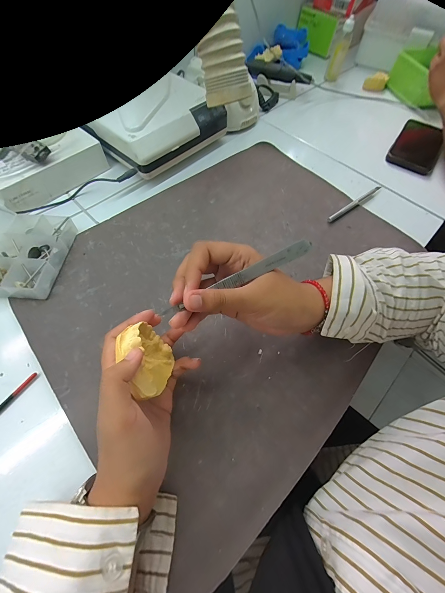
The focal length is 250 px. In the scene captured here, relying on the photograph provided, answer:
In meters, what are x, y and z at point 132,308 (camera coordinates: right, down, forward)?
(-0.108, 0.015, 0.294)

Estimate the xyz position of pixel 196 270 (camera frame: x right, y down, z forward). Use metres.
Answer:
(-0.020, -0.020, 0.189)

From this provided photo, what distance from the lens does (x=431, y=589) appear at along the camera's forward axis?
5.28 inches

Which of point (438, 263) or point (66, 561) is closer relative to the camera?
point (66, 561)

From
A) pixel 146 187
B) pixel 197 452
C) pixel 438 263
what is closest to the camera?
pixel 197 452

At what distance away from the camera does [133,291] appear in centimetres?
30.8

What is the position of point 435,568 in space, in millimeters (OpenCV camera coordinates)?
(119, 151, 137)

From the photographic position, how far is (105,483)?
0.163 m

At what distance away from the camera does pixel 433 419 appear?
205mm

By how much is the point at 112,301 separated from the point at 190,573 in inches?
10.19

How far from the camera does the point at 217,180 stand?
0.412m

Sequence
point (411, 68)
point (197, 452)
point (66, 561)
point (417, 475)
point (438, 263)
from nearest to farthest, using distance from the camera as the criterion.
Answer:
point (66, 561) < point (417, 475) < point (197, 452) < point (438, 263) < point (411, 68)

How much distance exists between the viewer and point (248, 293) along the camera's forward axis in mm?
192

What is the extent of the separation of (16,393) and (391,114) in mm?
826

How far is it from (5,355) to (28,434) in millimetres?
89

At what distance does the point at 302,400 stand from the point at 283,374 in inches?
1.22

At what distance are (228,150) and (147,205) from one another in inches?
7.79

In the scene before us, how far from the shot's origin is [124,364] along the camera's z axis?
169 mm

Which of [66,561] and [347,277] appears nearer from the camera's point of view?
[66,561]

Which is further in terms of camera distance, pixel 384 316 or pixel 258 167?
pixel 258 167

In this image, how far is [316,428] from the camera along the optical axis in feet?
0.813

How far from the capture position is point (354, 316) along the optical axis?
217mm

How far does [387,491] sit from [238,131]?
56.0 centimetres
